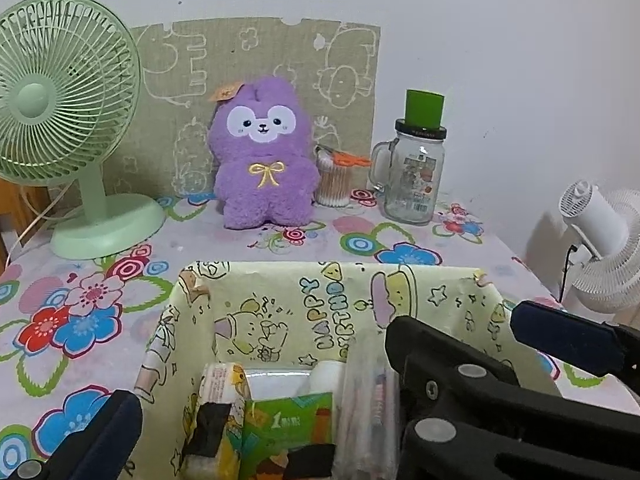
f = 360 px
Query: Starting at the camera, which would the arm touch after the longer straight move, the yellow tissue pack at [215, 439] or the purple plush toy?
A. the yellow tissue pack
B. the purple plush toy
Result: B.
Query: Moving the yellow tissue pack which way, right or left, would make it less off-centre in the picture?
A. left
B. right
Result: B.
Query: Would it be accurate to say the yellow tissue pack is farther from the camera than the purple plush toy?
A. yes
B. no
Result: B.
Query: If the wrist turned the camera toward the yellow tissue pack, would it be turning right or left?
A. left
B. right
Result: A.
